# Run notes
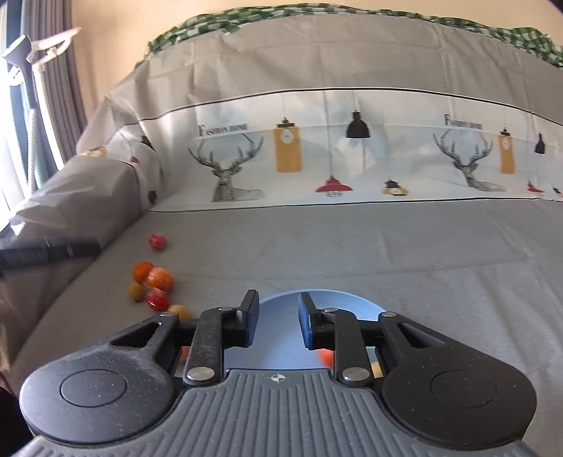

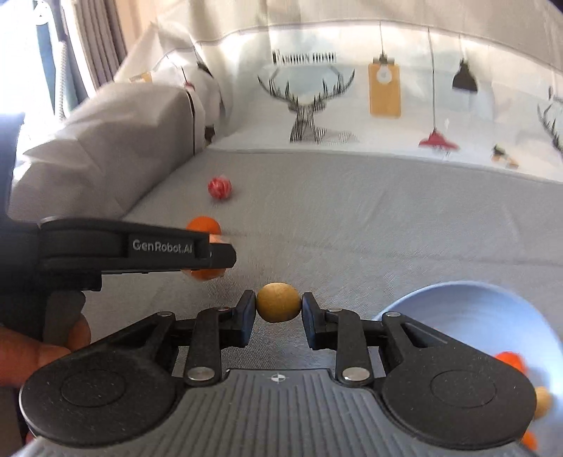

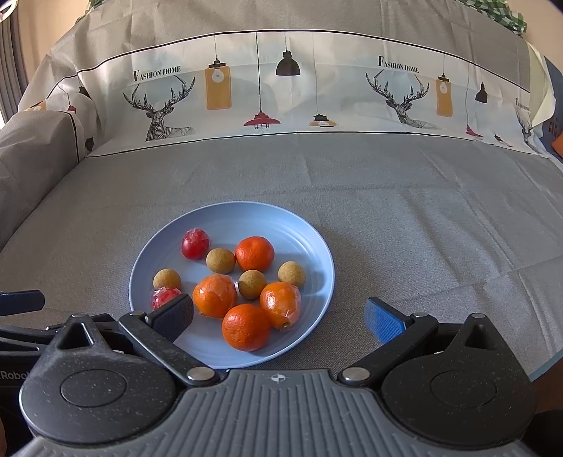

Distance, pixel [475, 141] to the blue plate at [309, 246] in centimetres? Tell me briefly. About 63.4 centimeters.
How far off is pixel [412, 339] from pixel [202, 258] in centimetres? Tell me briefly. Roughly 24.0 centimeters.
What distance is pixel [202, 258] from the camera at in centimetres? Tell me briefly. Maybe 27.6 centimeters.
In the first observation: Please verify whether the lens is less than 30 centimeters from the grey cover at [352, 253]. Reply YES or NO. NO
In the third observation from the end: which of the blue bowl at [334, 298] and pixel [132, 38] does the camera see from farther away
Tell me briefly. The farther one is pixel [132, 38].
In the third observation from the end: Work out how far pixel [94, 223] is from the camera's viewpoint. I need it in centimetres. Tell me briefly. 39.9 centimeters from the camera.
